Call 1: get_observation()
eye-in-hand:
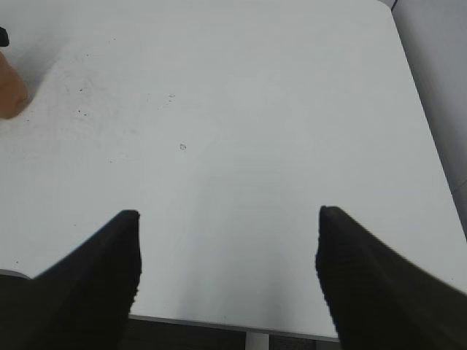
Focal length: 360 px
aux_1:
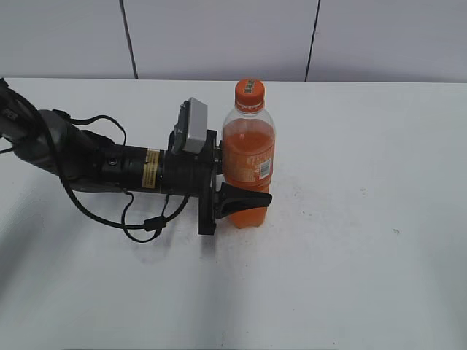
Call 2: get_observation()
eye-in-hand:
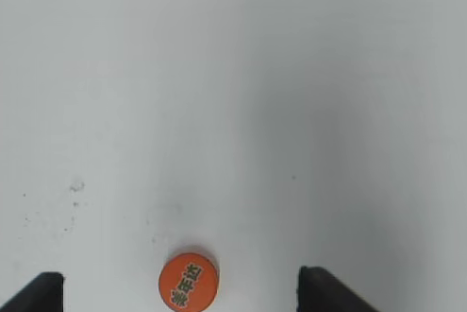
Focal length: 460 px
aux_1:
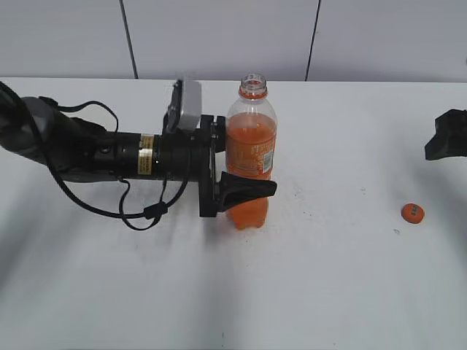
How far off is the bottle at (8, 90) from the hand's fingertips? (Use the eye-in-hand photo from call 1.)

The fingertips are 37.0 cm from the bottle at (8, 90).

